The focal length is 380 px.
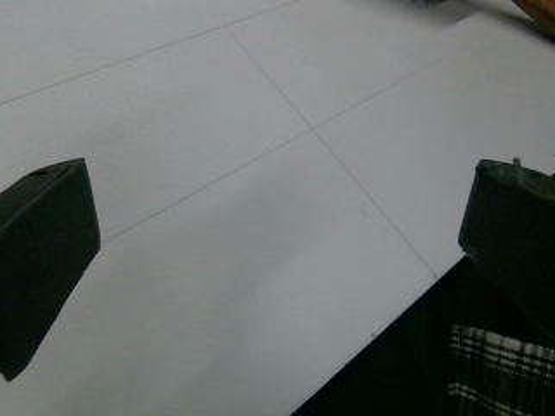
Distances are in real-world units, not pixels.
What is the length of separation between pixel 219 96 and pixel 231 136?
2.8cm

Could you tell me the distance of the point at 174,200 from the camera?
0.605 feet

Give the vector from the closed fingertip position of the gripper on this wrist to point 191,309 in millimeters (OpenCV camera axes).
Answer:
(-36, 50, 57)

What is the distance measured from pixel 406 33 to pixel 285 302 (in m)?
0.223

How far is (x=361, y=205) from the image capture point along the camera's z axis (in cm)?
21.0

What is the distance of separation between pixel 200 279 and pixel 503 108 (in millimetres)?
242

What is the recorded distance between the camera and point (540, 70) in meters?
0.302

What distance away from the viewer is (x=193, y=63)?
0.224 meters

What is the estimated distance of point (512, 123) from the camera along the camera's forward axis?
0.268m

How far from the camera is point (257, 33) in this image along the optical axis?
0.811ft

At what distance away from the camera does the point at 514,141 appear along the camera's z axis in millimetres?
261

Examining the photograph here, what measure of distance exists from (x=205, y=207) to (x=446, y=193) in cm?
14.2

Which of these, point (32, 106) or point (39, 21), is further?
point (39, 21)

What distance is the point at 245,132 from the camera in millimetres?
212

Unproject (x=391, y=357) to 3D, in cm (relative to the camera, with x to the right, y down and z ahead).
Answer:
(5.3, 7.1, 18.0)

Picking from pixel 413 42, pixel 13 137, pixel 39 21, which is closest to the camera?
pixel 13 137

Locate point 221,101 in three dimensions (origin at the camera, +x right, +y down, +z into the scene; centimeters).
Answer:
(-3.3, -6.2, 21.7)

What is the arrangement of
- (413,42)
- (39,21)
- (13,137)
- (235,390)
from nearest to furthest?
(235,390) < (13,137) < (39,21) < (413,42)

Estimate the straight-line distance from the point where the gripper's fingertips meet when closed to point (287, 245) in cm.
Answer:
8.5

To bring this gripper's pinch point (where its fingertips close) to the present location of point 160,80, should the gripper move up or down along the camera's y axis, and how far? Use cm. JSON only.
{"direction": "up", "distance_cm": 6.9}

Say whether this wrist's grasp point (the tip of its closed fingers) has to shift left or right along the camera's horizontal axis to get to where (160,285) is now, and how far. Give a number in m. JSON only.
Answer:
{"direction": "left", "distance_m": 0.051}

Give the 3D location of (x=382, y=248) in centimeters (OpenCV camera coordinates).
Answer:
(5.5, 2.2, 20.2)

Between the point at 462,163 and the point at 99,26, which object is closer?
the point at 99,26

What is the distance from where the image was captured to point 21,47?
0.199 metres

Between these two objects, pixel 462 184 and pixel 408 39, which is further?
pixel 408 39

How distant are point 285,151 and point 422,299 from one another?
0.348 feet

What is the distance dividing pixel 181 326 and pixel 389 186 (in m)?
0.137
